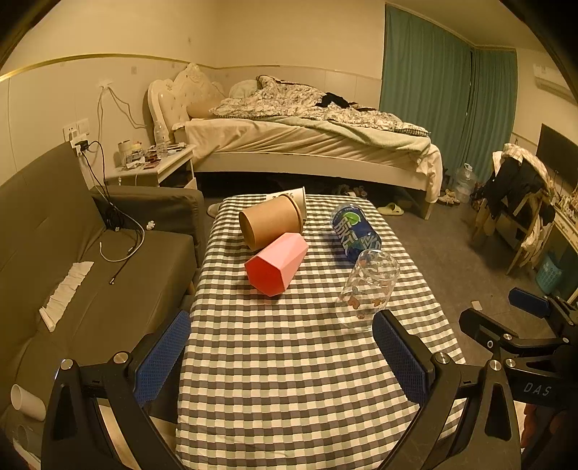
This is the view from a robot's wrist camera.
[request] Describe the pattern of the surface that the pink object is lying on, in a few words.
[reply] Black and white checks
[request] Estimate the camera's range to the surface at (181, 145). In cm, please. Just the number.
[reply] 111.1
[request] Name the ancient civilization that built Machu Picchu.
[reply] Machu Picchu was built by the Inca civilization.
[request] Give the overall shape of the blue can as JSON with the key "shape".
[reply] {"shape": "cylinder"}
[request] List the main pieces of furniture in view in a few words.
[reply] Bed, sofa, bedside stand, table, chair
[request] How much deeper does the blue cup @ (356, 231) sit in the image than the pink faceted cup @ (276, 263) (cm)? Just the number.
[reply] 6.3
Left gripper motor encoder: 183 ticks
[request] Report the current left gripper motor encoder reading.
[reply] The left gripper motor encoder reads 183 ticks.
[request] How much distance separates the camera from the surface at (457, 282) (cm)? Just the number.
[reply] 101.7
